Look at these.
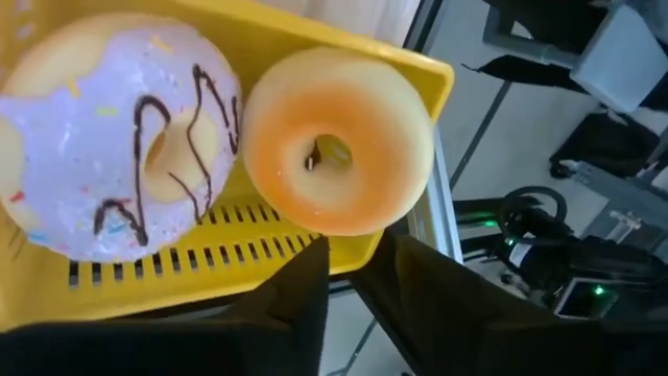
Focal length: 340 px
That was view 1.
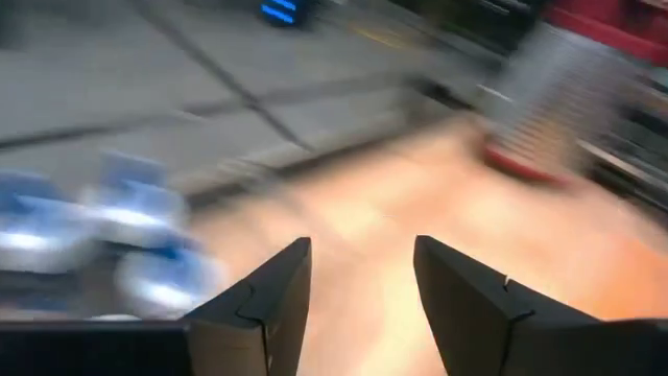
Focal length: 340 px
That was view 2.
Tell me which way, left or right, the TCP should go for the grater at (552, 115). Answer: right
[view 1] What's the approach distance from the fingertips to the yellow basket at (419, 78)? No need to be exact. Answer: 52 mm
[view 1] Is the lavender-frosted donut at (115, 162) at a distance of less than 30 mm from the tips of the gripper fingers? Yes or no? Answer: no
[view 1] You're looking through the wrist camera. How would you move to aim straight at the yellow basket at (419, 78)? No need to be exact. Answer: 24 mm to the right and 52 mm up
